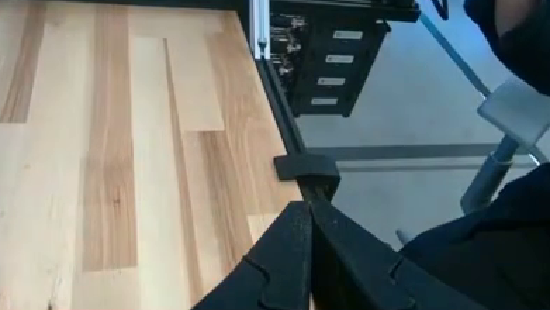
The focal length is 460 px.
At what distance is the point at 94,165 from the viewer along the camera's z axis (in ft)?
1.247

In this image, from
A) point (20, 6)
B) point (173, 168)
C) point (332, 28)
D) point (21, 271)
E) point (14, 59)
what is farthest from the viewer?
point (332, 28)

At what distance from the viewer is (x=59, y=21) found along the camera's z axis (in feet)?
1.672

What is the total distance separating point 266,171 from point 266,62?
0.570ft

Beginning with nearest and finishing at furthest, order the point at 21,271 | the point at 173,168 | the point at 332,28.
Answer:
the point at 21,271, the point at 173,168, the point at 332,28

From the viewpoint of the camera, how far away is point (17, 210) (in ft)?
1.102

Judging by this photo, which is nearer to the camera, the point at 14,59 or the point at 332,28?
the point at 14,59

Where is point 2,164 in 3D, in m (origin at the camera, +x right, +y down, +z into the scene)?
(-0.219, 0.007, 0.362)

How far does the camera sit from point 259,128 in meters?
0.453

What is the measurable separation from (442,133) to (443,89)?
341 mm

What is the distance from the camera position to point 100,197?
359mm

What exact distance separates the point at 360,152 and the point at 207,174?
1.409m

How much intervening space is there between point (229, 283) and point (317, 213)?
36mm

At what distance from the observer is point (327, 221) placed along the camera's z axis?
9.2 centimetres

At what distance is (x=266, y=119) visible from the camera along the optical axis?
46.6 centimetres

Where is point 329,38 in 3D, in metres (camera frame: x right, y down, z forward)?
(0.080, -0.171, 0.664)

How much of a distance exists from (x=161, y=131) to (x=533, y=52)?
436mm

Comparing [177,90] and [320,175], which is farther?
[177,90]

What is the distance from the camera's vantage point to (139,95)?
0.452 meters

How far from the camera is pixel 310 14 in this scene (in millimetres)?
631

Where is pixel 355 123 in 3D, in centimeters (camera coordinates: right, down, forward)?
(32.9, -13.1, 187.5)

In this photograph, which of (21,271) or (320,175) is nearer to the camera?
(21,271)

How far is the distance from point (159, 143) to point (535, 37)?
43.3cm
